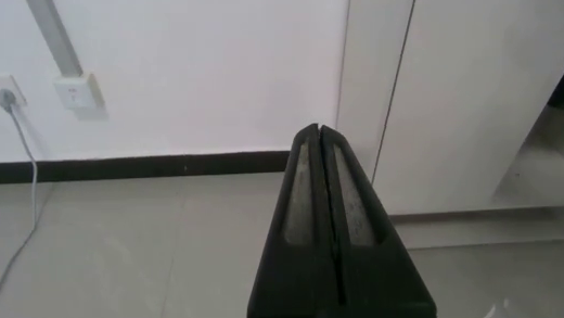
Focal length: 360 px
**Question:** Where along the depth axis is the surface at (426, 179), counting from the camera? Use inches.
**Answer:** Approximately 17.3 in.

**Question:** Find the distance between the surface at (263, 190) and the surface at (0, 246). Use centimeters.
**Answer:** It's about 42.0 cm.

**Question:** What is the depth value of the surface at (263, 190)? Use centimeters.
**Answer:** Its depth is about 63.3 cm.

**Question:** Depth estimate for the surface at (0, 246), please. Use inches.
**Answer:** 21.9 in or so.

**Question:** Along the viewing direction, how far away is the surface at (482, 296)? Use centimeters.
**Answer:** Estimated at 50.7 cm.

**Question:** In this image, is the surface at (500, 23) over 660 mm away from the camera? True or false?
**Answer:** false

